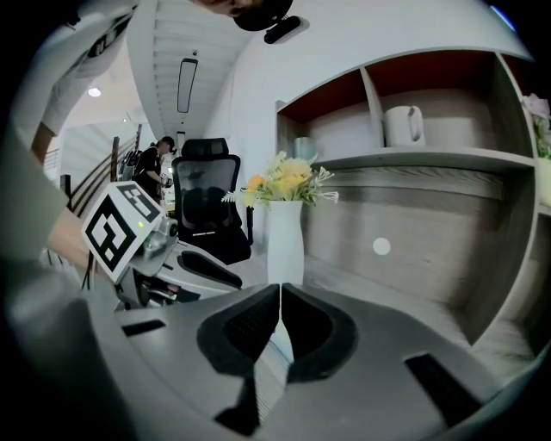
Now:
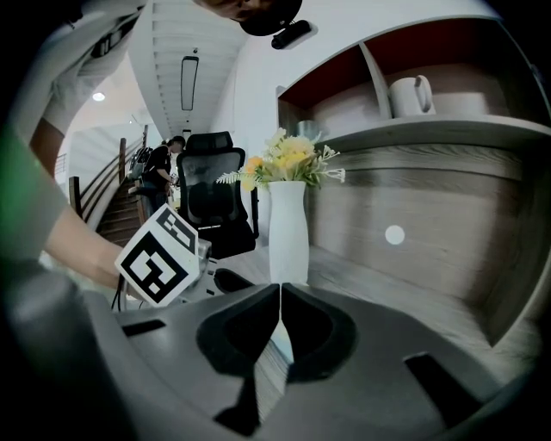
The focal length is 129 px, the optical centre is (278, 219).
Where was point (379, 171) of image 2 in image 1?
[369, 189]
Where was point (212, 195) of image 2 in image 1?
[206, 201]
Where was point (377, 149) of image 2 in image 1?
[368, 169]
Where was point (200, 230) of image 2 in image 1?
[193, 235]
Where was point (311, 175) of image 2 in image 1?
[308, 195]
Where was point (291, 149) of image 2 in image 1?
[290, 171]
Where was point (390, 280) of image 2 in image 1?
[377, 287]
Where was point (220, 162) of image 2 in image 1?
[215, 168]
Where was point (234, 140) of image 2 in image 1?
[229, 147]
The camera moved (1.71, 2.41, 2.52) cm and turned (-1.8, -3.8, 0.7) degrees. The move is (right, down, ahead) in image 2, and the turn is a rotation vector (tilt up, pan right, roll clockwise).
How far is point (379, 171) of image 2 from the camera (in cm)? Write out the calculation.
In image 1: (369, 189)
Lens distortion: too large to triangulate
Estimated depth ≈ 27.1 cm
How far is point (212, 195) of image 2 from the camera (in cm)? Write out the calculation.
In image 1: (206, 201)
Lens distortion: small
Without the rotation = (206, 201) rotated by (1.8, 3.8, -0.7) degrees = (216, 198)
Parallax in x = 216 - 212 = 4 px, too small to triangulate
Estimated depth ≈ 86.4 cm
